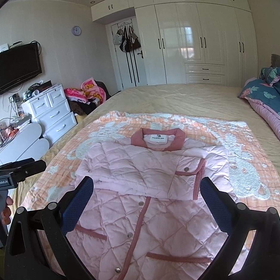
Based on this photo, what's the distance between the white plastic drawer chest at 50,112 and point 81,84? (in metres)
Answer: About 1.10 m.
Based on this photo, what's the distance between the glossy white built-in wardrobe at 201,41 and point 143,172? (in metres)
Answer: About 2.61 m.
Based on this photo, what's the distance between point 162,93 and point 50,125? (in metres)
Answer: About 1.33 m.
